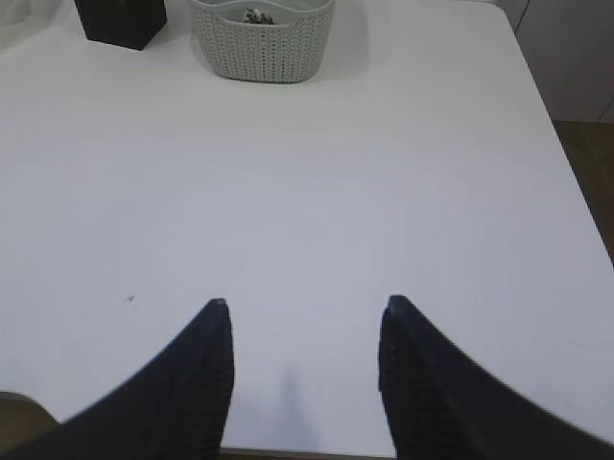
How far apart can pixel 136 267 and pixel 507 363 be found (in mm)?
286

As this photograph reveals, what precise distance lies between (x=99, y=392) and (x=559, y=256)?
1.204ft

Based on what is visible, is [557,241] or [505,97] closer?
[557,241]

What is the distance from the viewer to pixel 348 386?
323 mm

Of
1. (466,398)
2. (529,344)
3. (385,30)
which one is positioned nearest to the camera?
(466,398)

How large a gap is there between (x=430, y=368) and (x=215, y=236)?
326mm

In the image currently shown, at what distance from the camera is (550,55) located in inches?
54.61

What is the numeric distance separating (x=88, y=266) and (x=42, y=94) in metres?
0.234

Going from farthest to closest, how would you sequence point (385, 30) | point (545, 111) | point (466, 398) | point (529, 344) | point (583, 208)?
point (385, 30) > point (545, 111) > point (583, 208) > point (529, 344) > point (466, 398)

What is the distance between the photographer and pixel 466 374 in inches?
3.23

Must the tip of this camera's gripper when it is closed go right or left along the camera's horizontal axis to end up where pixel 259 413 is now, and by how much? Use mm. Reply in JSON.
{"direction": "left", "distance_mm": 31}

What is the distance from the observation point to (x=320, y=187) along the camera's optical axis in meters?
0.433

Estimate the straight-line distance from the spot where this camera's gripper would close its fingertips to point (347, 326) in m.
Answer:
0.238

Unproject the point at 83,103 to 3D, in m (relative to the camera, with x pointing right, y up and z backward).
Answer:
(-0.233, 0.113, -0.492)

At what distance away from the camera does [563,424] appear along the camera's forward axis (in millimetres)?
68

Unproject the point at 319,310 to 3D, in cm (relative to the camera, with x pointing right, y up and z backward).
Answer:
(0.9, -7.5, -35.6)

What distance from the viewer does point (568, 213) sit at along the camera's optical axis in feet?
1.397

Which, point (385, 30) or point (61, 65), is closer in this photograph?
point (61, 65)

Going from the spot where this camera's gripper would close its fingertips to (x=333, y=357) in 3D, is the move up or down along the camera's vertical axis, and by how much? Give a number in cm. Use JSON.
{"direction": "down", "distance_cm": 7.8}

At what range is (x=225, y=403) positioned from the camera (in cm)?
10.8

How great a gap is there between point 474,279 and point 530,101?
0.839ft

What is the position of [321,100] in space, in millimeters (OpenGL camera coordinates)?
(14, 122, -513)

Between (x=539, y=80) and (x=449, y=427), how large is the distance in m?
1.612

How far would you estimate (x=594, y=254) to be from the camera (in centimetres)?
39.9

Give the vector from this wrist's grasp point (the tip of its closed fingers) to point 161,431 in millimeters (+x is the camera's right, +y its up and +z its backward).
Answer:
(-19, -5, 55)

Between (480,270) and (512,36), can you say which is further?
(512,36)

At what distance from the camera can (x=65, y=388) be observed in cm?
31.5
